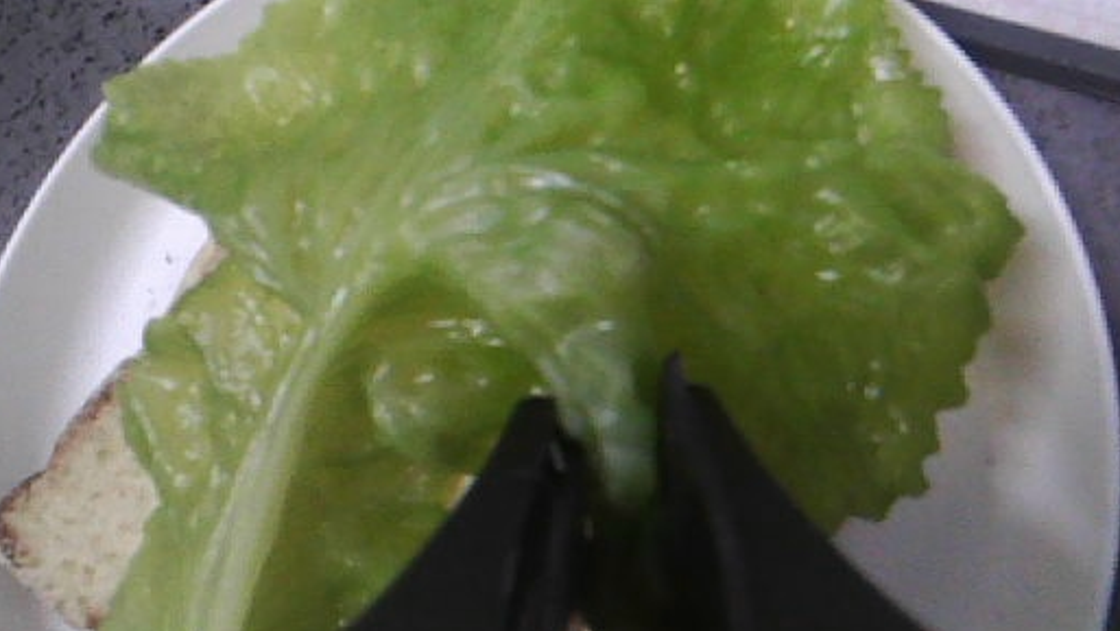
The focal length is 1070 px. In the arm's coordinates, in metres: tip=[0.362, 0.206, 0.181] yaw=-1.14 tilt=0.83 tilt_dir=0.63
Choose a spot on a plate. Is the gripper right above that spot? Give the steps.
Plate: at (1001, 557)
Where the gripper would land: (625, 477)
Offset right in the picture ≈ 0.041 m
Offset up in the picture ≈ -0.004 m
Picture right, in the arm's axes = (cos(yaw), sin(yaw)) = (cos(-1.14), sin(-1.14)) = (0.418, -0.909)
Picture up, in the arm's axes = (-sin(yaw), cos(yaw)) = (0.909, 0.418)
Move = offset right × picture right + offset up × picture up = 0.041 × (0.418, -0.909) + (-0.004) × (0.909, 0.418) = (0.014, -0.039) m
Target = tip + move = (0.362, 0.206) + (0.014, -0.039) = (0.376, 0.167) m
Length of the move = √(0.014² + (-0.039)²) = 0.041 m
Lined up (within 0.02 m)? 0.041 ≥ 0.02, so no
